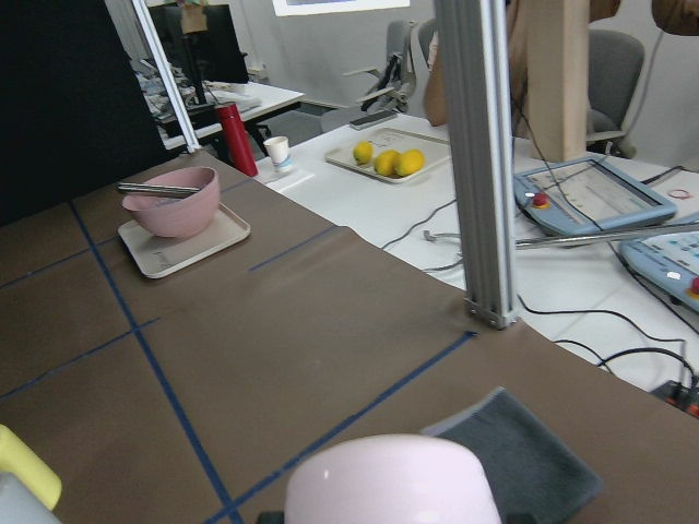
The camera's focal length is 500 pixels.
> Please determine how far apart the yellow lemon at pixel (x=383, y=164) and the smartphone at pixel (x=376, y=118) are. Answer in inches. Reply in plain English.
About 20.2 inches, straight-line.
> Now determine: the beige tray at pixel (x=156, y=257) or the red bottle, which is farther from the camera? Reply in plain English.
The red bottle is more distant.
